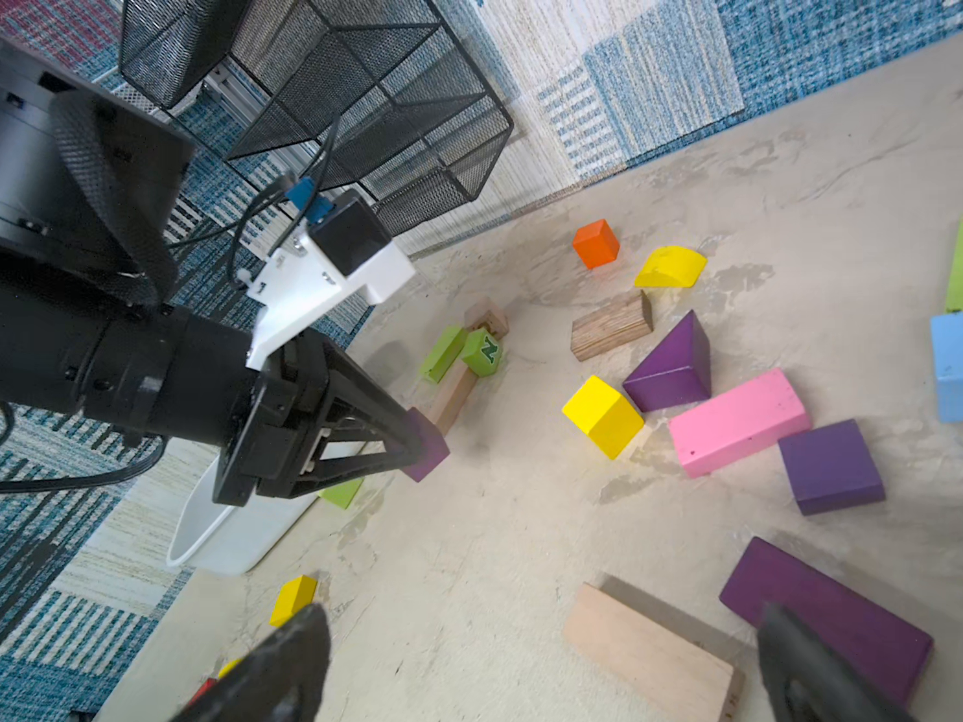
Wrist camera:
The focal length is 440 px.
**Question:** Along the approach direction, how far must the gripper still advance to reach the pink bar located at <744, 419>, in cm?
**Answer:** 12.1

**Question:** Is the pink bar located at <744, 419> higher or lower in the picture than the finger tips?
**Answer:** Higher

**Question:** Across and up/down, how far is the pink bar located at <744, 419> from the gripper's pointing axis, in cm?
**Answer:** right 9.5, down 2.0

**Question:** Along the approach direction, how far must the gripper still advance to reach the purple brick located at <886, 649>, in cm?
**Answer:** 2.8

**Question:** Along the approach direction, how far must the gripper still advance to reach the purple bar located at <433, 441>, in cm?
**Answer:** 18.4

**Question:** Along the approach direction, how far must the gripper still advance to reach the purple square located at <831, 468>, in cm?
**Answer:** 8.3

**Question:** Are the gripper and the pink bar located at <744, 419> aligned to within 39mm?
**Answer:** No

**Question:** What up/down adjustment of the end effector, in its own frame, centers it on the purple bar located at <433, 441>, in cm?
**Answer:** down 7.4

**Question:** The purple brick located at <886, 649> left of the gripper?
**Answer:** No

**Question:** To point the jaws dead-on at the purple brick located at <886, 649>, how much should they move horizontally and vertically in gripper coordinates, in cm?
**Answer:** right 10.8, down 4.5

